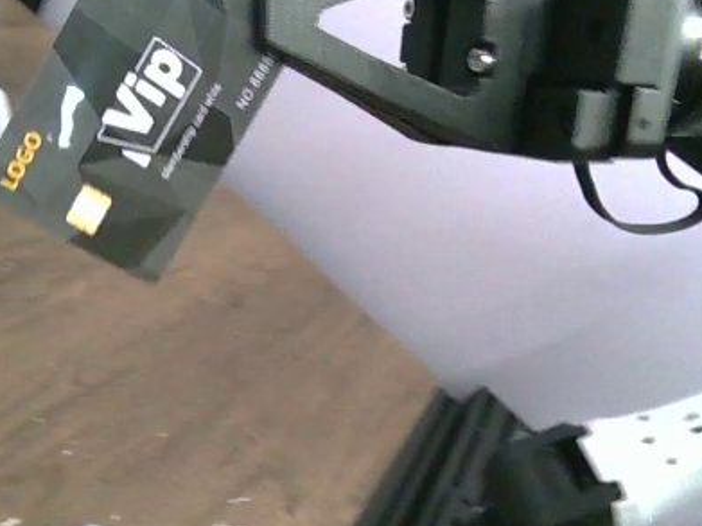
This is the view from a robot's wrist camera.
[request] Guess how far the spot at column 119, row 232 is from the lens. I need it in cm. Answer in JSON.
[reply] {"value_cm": 18.5}
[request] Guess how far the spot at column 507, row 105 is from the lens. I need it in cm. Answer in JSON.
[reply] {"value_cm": 20.9}
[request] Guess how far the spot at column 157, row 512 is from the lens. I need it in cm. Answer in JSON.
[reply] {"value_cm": 40.9}
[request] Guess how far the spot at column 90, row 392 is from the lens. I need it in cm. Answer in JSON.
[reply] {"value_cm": 44.7}
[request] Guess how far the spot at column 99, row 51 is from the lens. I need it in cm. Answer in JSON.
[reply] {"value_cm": 17.4}
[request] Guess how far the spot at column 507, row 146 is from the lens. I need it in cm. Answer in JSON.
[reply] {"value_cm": 21.2}
